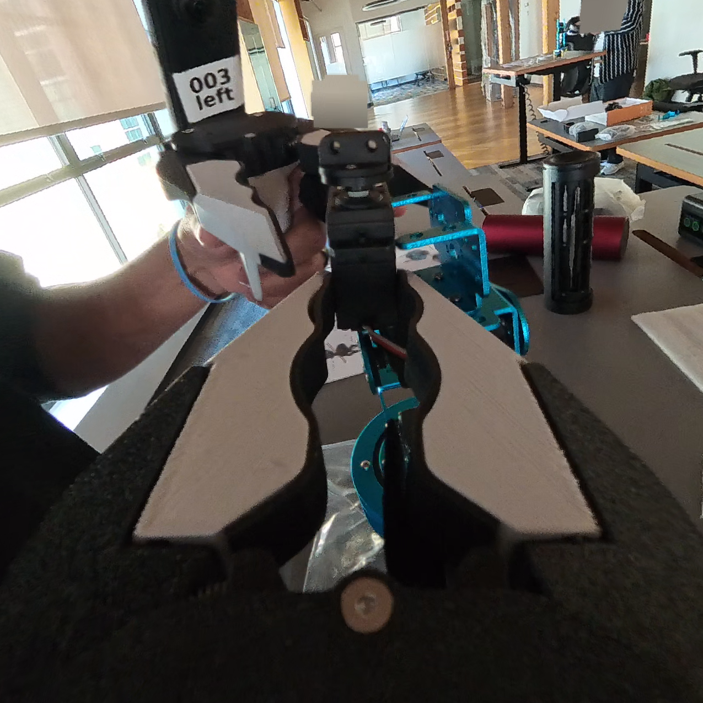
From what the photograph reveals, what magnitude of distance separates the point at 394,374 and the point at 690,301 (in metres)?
0.50

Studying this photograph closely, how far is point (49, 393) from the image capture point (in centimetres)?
38.6

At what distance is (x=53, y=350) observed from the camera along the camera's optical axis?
365mm

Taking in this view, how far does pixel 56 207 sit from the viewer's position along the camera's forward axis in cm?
245.7

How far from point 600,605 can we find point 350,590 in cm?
3.1

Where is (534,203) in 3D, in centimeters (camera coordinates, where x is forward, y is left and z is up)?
(70.6, -30.5, 24.8)

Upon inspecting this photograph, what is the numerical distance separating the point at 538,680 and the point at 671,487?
35.8 centimetres

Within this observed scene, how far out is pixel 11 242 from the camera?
2143mm

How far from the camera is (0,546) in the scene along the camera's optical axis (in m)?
0.27

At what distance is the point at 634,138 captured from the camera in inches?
92.46

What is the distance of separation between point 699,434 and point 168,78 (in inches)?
17.76

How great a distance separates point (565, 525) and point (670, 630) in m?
0.01

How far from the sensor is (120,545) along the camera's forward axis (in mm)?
65

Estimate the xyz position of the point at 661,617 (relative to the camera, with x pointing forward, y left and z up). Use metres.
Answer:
(0.055, -0.038, -0.032)

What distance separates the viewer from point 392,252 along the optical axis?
12.5cm

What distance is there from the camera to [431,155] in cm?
329.5

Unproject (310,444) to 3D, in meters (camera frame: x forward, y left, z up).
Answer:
(0.078, 0.007, -0.015)
